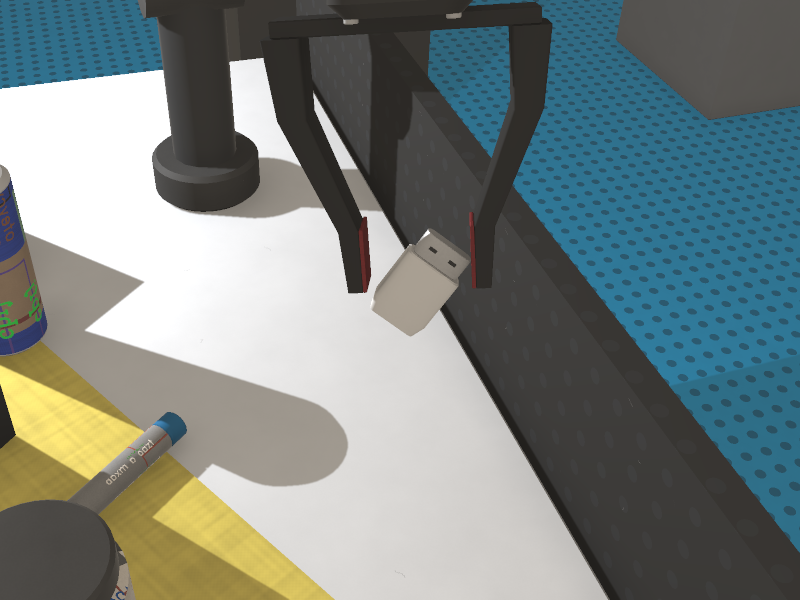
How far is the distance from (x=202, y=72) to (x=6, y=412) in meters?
0.307

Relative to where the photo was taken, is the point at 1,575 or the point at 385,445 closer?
the point at 1,575

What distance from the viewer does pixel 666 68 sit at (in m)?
2.836

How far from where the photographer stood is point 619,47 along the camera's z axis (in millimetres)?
3032

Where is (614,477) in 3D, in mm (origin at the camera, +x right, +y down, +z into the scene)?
(119, 98, 546)

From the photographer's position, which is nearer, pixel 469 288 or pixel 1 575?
pixel 1 575

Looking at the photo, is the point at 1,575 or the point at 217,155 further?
the point at 217,155

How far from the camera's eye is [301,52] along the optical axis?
0.344 m

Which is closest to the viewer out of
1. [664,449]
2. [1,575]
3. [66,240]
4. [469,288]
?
[1,575]

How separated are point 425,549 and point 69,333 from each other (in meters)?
0.312

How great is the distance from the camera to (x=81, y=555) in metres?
0.415

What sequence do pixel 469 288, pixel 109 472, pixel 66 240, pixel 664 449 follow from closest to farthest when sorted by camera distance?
pixel 664 449 → pixel 109 472 → pixel 469 288 → pixel 66 240

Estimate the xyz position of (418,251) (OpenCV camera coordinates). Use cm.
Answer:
(0.7, -1.8, 37.2)

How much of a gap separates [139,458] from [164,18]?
344mm

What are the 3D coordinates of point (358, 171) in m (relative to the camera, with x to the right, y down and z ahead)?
(-0.038, -0.117, 0.896)

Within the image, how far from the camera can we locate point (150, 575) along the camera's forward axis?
55.9cm

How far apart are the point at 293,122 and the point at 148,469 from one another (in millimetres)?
339

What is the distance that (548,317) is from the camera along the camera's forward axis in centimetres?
59.0

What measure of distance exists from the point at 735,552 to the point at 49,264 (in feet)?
1.828

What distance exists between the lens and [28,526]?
1.395 feet

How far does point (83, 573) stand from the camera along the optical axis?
0.408 meters

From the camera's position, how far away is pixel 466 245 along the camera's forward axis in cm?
69.9

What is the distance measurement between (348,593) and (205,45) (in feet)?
1.421
